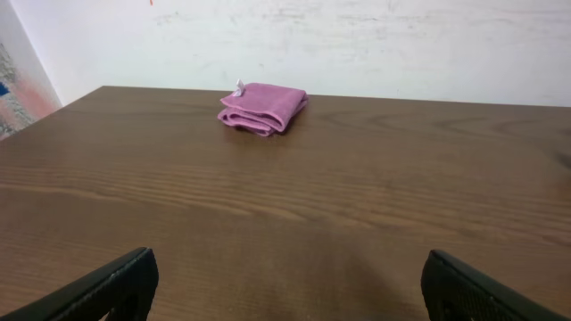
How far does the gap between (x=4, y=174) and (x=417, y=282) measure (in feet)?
1.78

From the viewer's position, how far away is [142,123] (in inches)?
20.48

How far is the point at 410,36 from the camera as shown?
0.54 metres

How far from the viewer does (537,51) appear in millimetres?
519

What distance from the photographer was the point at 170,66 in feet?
2.19

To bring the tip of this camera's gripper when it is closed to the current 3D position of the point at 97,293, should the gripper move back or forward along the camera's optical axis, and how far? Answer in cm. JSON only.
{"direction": "back", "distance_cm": 2.8}

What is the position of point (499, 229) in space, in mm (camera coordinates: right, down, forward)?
(225, 73, 305)

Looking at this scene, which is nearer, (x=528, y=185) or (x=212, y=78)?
(x=528, y=185)

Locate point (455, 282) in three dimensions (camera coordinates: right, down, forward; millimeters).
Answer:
(45, 33, 77)

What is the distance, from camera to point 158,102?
59.9 cm

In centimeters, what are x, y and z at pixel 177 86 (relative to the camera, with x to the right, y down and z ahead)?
(-26.4, -18.1, 69.3)

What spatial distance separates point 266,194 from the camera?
358 mm

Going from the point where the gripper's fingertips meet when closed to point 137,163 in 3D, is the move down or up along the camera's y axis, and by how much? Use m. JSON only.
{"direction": "up", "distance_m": 0.030}

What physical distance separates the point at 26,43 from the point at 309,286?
2.896ft

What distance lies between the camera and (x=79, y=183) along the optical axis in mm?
383

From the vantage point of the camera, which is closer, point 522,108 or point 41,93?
point 522,108

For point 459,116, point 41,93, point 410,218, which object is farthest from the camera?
point 41,93

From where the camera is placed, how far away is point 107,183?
15.03 inches

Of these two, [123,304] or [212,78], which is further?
[212,78]

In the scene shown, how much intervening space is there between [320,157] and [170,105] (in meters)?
0.34

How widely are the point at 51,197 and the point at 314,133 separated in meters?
0.37

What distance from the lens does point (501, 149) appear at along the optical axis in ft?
1.41

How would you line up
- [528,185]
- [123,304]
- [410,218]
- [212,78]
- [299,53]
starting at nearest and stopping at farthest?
1. [123,304]
2. [410,218]
3. [528,185]
4. [299,53]
5. [212,78]

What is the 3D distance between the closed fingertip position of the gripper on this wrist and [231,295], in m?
0.18

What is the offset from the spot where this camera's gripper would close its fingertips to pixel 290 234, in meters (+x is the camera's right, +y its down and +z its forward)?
(0.003, 0.043, 0.211)

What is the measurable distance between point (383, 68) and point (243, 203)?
0.42m

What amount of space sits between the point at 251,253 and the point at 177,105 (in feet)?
1.32
